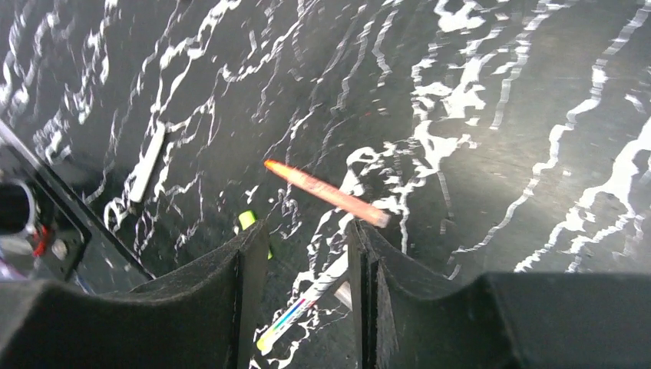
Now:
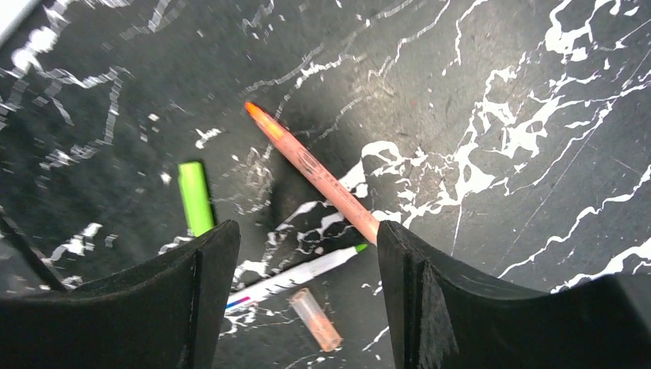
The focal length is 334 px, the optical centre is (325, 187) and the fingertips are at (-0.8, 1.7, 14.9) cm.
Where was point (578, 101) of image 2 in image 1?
[492, 51]
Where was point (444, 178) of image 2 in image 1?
[415, 156]
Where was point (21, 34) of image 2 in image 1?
[154, 176]
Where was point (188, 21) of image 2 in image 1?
[225, 130]
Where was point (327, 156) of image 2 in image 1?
[326, 175]
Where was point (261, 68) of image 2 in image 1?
[269, 137]
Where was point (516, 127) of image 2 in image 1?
[451, 94]
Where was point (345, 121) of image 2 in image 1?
[329, 146]
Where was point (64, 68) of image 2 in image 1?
[176, 184]
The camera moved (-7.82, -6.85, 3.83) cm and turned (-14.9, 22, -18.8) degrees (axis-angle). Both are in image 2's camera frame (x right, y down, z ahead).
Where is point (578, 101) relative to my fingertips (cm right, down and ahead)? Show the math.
Match in image 1: (492, 51)
Lens distortion: small
With the camera's turn undone = (492, 51) rotated by (14.9, -22, 18.8) degrees = (411, 8)
Shift in x = 411 − 578 = -167 px
Pixels from centre = 411 − 325 = 86 px
Depth = (focal length × move right − pixels from centre × move ahead) ÷ shift = (334 × (-7.82) − 86 × 3.83) ÷ (-167) = (-2611.88 − 329.38) ÷ (-167) = -2941.26 ÷ (-167) = 17.6 cm
Right of the camera ≈ 13.5 cm
Down from the camera ≈ -4.6 cm
From the fingertips = (right, down, depth) − fingertips = (13.5, -4.6, 17.6) − (-0.8, 1.7, 14.9) = (14.3, -6.3, 2.7) cm
Between the fingers? no
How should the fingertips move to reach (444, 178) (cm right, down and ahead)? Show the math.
Match in image 1: (415, 156)
Lens distortion: small
With the camera's turn undone = (415, 156) rotated by (14.9, -22, 18.8) degrees = (307, 78)
Shift in x = 307 − 444 = -137 px
Pixels from centre = 307 − 325 = -18 px
Depth = (focal length × move right − pixels from centre × move ahead) ÷ shift = (334 × (-7.82) − (-18) × 3.83) ÷ (-137) = (-2611.88 − (-68.94)) ÷ (-137) = -2542.94 ÷ (-137) = 18.6 cm
Right of the camera = (x − centre x) × depth ÷ focal length = (444 − 325) × 18.6 ÷ 334 = 6.6 cm
Down from the camera = (y − centre y) × depth ÷ focal length = (178 − 187) × 18.6 ÷ 334 = -0.5 cm
From the fingertips = (right, down, depth) − fingertips = (6.6, -0.5, 18.6) − (-0.8, 1.7, 14.9) = (7.4, -2.2, 3.7) cm
Between the fingers? no
